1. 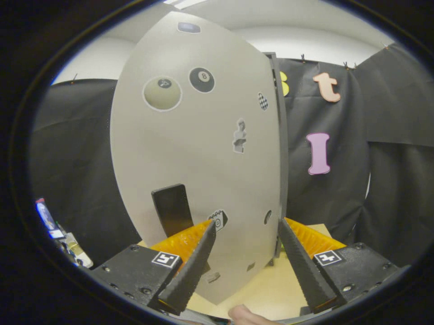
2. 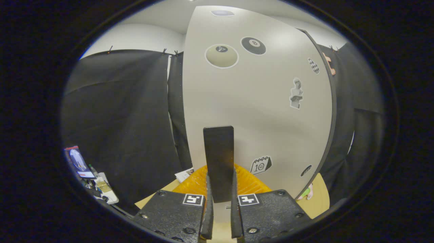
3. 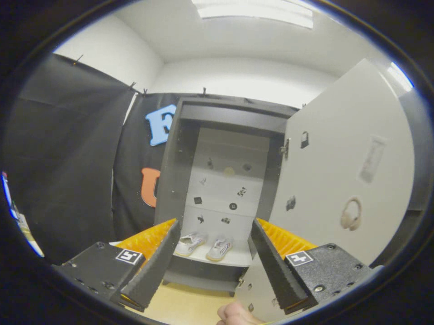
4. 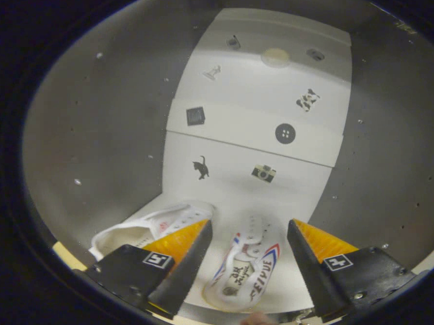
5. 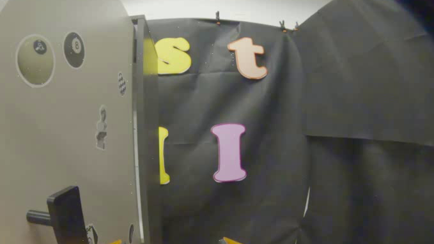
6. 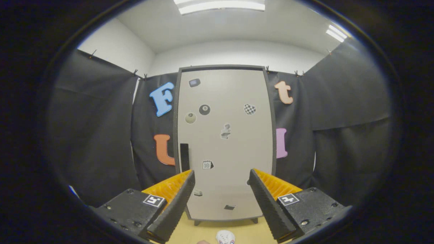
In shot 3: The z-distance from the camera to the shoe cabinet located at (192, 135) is 0.614 metres.
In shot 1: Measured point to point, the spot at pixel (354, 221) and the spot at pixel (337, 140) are 0.811 metres apart.
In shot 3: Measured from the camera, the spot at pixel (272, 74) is 1.060 metres away.
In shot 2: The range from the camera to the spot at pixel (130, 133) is 0.708 metres.
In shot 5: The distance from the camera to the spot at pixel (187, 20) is 1.030 metres.
